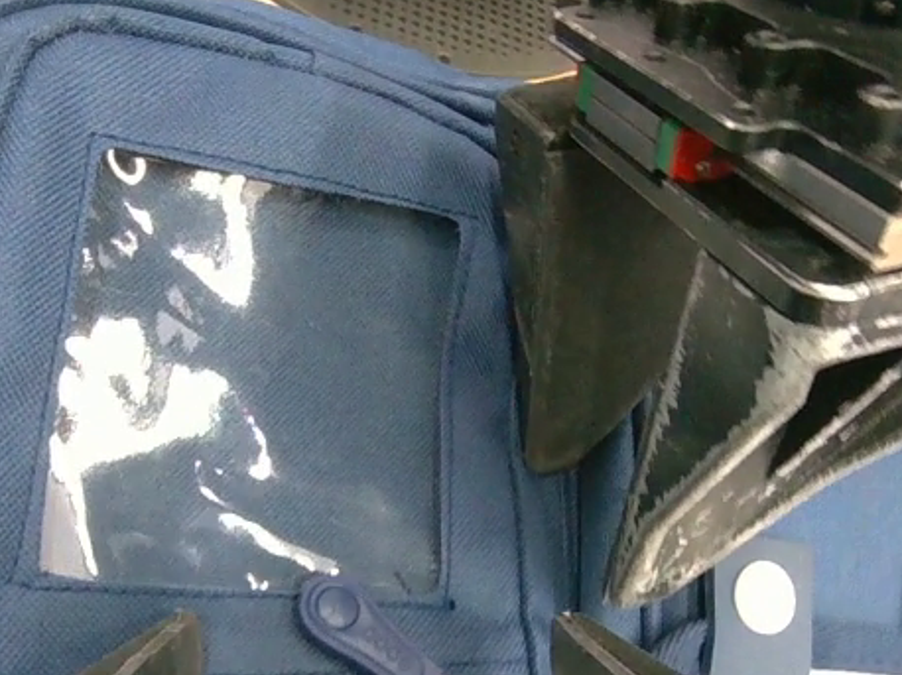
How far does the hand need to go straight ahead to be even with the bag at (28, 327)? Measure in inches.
Looks like 1.3 in.
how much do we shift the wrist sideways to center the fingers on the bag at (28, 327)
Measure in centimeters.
5.8 cm to the left or so.
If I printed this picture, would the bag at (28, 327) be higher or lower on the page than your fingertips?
In the picture, the bag at (28, 327) appears higher than the fingertips.
